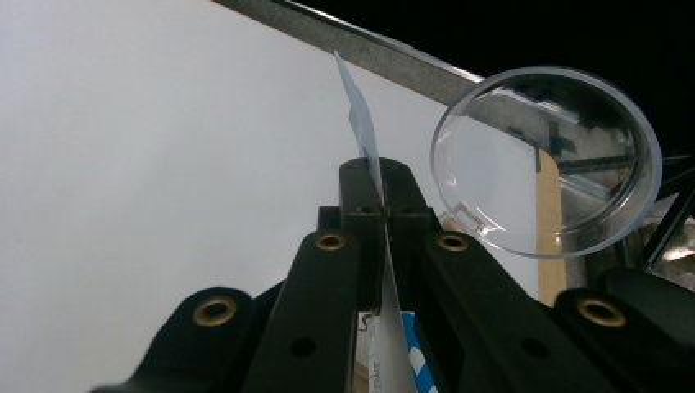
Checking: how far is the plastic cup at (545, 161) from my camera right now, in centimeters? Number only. 39.3
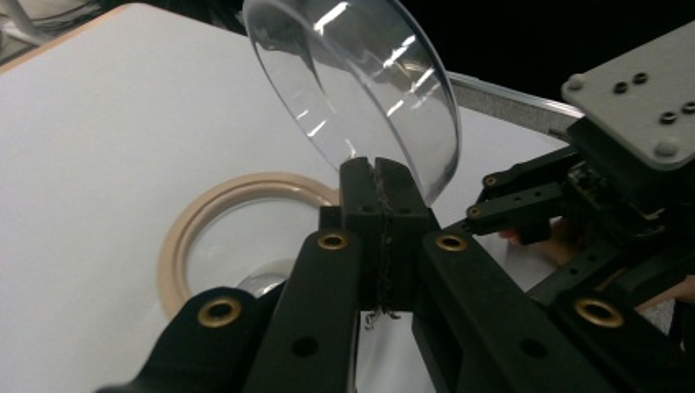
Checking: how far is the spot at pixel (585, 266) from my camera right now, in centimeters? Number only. 15.8
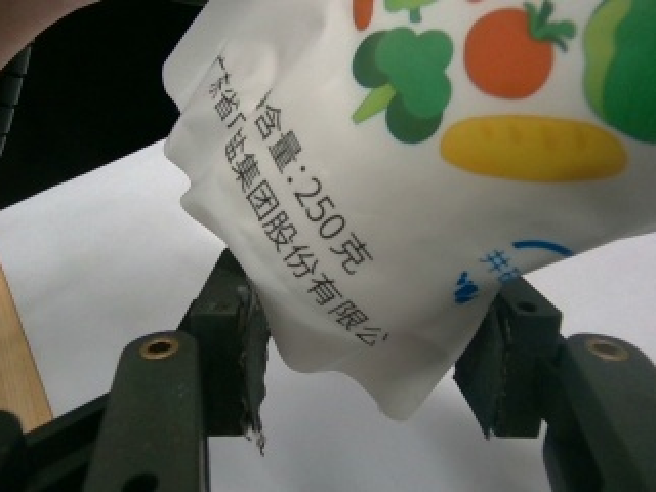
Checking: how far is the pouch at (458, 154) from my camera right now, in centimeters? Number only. 6.5
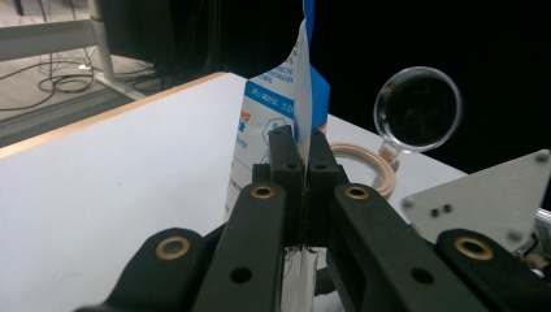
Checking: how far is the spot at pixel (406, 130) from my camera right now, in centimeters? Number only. 28.1
